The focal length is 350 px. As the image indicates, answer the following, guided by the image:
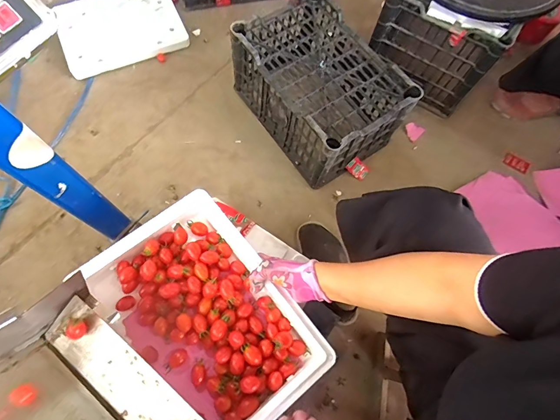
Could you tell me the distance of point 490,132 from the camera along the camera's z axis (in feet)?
3.336

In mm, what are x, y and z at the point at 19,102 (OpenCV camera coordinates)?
(-714, -294, 906)

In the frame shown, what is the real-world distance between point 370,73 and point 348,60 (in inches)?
2.42

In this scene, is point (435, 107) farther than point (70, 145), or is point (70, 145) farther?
point (435, 107)

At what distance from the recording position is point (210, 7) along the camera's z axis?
1.058 m

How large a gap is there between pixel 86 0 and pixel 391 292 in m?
1.170

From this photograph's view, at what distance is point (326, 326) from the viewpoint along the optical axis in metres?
0.827

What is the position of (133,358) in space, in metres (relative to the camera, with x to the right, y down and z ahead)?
(-0.188, 0.191, 0.433)

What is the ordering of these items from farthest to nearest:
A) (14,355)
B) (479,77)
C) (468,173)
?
1. (468,173)
2. (479,77)
3. (14,355)

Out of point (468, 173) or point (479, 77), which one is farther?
point (468, 173)

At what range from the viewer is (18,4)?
0.283m

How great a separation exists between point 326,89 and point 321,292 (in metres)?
0.486

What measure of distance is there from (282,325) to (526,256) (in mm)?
336

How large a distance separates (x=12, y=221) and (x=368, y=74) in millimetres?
930

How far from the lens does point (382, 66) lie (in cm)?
81.1

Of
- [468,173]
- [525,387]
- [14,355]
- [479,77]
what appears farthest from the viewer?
[468,173]

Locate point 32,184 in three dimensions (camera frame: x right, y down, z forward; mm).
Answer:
(-342, -35, 460)

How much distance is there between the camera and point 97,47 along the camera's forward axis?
96.7 centimetres

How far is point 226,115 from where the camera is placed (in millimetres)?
972

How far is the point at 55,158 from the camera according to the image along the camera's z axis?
46.7 centimetres

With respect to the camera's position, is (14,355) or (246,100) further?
(246,100)

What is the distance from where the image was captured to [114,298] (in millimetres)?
541

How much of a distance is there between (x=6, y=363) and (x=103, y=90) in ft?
2.477
